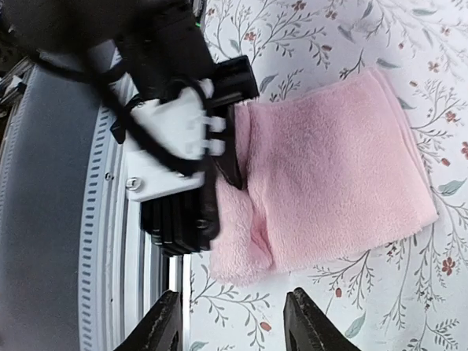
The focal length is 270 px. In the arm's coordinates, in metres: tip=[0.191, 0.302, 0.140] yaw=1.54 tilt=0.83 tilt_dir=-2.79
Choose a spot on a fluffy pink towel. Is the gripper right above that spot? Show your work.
Fluffy pink towel: at (332, 168)
Going straight down, the gripper lands at: (289, 271)
Offset right in the picture: about 0.041 m
Offset up in the picture: about 0.082 m
Picture right, in the arm's axes = (cos(yaw), sin(yaw)) = (cos(1.54), sin(1.54)) = (0.031, 1.000)
Picture up, in the arm's axes = (-sin(yaw), cos(yaw)) = (-1.000, 0.031)
Move = offset right * picture right + offset up * picture up = 0.041 * (0.031, 1.000) + 0.082 * (-1.000, 0.031) = (-0.081, 0.044) m
New position = tip + move = (0.191, 0.302) + (-0.081, 0.044) = (0.110, 0.346) m
Distance to move = sqrt((-0.081)^2 + 0.044^2) = 0.092 m
Lined up (within 0.02 m)? 0.092 >= 0.02, so no
